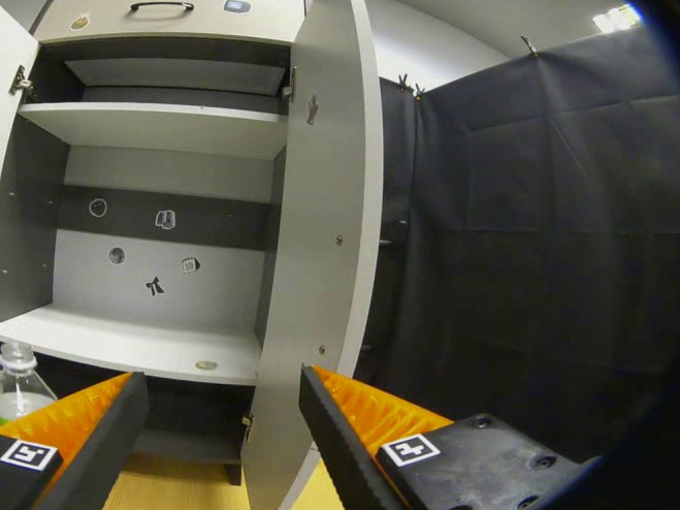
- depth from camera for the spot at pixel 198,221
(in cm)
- ~62.8 centimetres
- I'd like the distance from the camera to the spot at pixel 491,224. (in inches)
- ~37.9 inches
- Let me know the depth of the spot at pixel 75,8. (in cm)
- ~28.7 centimetres
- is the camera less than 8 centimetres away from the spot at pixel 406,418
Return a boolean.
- False
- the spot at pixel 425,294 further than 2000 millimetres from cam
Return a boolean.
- False
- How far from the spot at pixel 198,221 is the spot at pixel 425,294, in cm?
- ~82.5 centimetres
